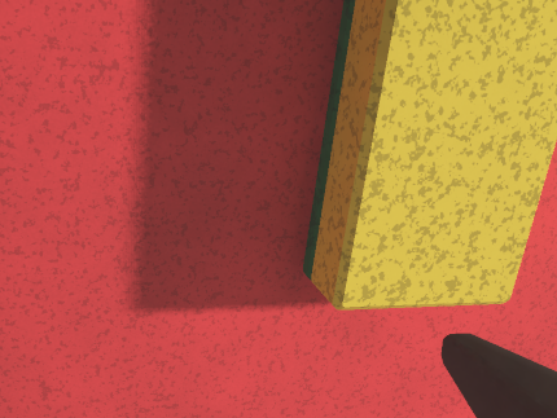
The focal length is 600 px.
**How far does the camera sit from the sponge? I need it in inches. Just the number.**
6.1

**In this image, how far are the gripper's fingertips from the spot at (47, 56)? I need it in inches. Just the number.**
3.6

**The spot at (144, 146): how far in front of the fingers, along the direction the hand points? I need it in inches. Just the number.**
3.0

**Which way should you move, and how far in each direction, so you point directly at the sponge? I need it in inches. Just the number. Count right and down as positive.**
+2.4, -0.9

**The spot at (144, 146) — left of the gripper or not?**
yep

